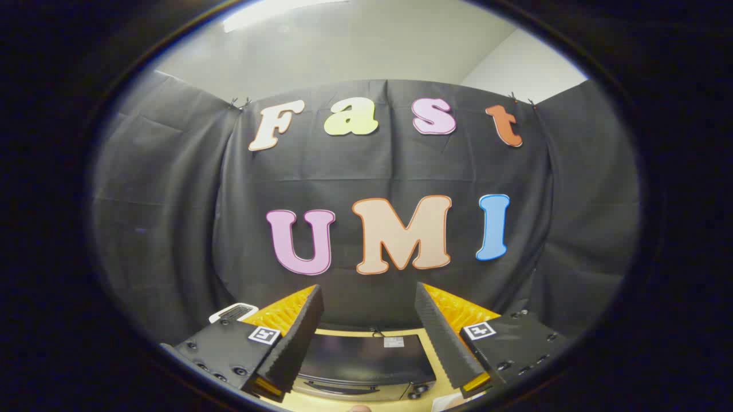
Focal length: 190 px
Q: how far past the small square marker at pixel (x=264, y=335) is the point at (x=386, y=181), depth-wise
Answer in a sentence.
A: Along the depth axis, the point at (x=386, y=181) lies beyond the small square marker at pixel (x=264, y=335) by 609 millimetres.
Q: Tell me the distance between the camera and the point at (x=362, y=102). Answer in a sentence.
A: The scene depth at the point at (x=362, y=102) is 696 millimetres.
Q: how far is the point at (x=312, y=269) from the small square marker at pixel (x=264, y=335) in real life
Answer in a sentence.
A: The vector from the small square marker at pixel (x=264, y=335) to the point at (x=312, y=269) has a length of 660 millimetres.
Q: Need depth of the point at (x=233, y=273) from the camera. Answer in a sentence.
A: The point at (x=233, y=273) lies at roughly 677 millimetres from the camera.
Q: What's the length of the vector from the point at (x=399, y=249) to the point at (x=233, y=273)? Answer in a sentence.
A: The distance of the point at (x=399, y=249) from the point at (x=233, y=273) is about 780 millimetres.
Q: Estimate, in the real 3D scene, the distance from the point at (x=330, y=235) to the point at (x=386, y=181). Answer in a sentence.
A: A string stretched from the point at (x=330, y=235) to the point at (x=386, y=181) would measure 302 millimetres.
